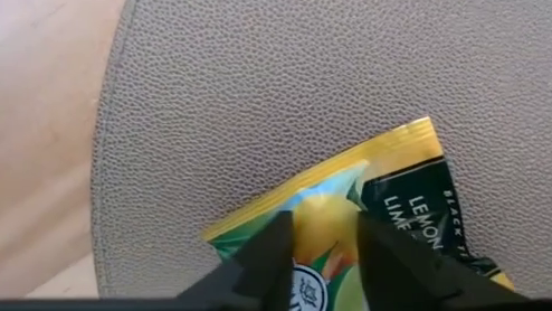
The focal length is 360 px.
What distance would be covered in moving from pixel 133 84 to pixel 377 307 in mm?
92

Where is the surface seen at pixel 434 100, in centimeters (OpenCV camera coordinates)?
(4.6, -1.6, 10.2)

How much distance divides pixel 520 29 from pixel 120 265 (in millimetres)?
138

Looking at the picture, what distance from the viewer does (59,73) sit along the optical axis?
113mm

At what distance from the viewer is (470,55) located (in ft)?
0.33

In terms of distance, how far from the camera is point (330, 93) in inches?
4.13

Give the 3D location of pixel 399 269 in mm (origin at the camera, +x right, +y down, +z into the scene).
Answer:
(25, 23, 70)

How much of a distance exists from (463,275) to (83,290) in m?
0.11

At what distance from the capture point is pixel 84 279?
117 mm

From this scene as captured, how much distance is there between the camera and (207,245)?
112mm

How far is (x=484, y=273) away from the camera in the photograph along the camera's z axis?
101 millimetres

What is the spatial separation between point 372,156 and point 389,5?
43mm

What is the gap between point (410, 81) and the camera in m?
0.10

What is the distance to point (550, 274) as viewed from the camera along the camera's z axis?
103 millimetres

